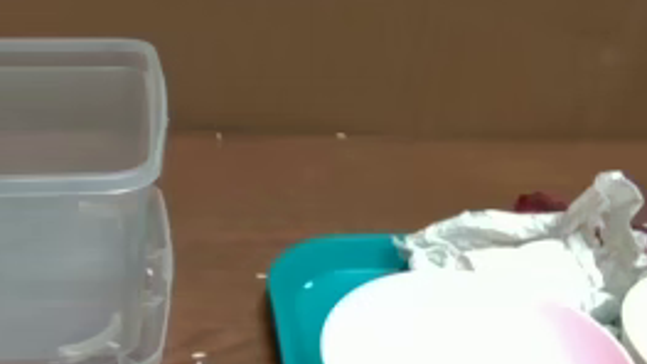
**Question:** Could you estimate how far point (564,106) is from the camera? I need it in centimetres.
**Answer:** ~65.2 centimeters

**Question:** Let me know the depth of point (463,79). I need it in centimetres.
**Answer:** ~62.9 centimeters

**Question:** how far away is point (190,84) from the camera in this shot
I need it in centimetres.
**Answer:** ~59.7 centimeters

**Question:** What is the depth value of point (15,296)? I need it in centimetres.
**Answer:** ~32.3 centimeters

